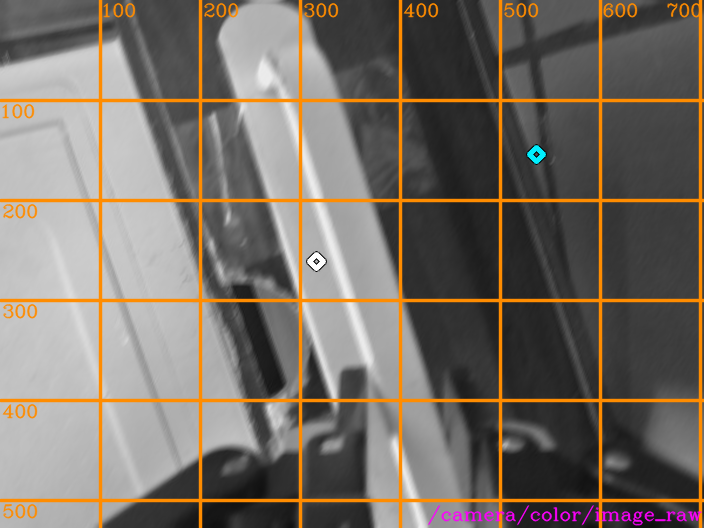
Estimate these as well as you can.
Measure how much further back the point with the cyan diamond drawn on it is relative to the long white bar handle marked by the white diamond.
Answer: Around 15.6 centimeters
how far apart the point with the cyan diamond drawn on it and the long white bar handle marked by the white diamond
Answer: Around 20.9 centimeters
